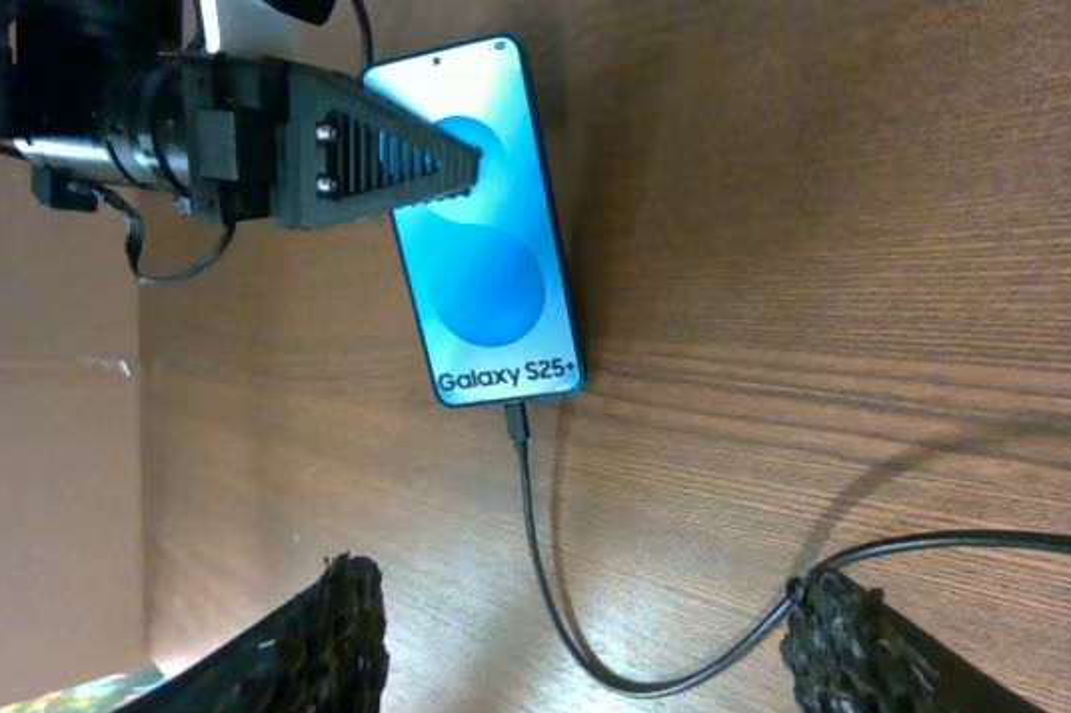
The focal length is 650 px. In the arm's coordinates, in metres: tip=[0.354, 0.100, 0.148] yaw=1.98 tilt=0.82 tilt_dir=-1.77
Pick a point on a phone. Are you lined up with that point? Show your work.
Phone: pixel (480, 248)
Going straight down, the gripper lands at: (915, 465)
Error right in the image ≈ -0.169 m
Error up in the image ≈ 0.084 m
Image right, in the arm's axes = (cos(yaw), sin(yaw)) = (cos(1.98), sin(1.98)) = (-0.398, 0.917)
Image up, in the arm's axes = (-sin(yaw), cos(yaw)) = (-0.917, -0.398)
Move = error right × image right + error up × image up = -0.169 × (-0.398, 0.917) + 0.084 × (-0.917, -0.398) = (-0.010, -0.188) m
New position = tip + move = (0.354, 0.100) + (-0.010, -0.188) = (0.344, -0.088) m
Length of the move = √((-0.010)² + (-0.188)²) = 0.188 m
Lined up (within 0.02 m)? 0.188 ≥ 0.02, so no
